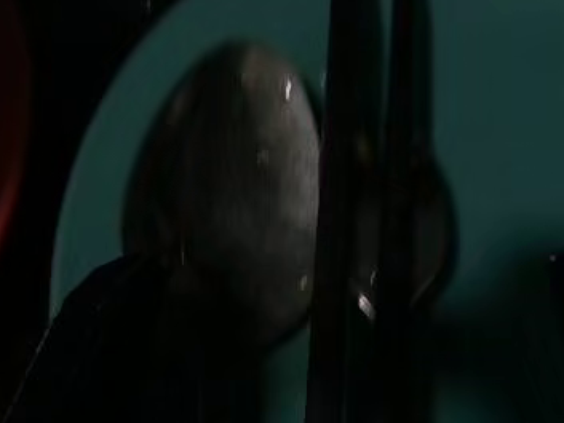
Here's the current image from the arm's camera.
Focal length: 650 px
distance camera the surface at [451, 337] 4.9in
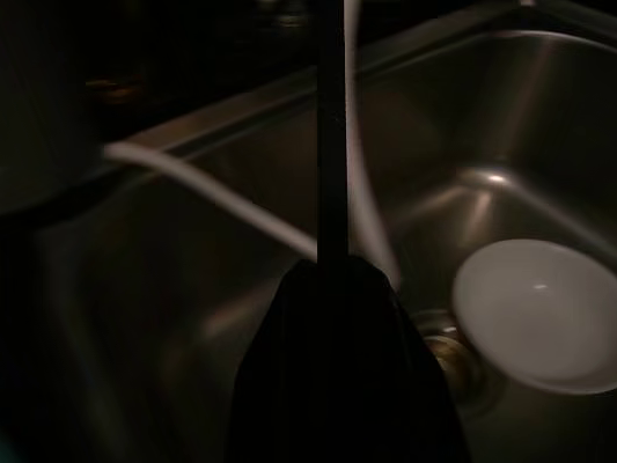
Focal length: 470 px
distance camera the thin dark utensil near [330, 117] 3.7in
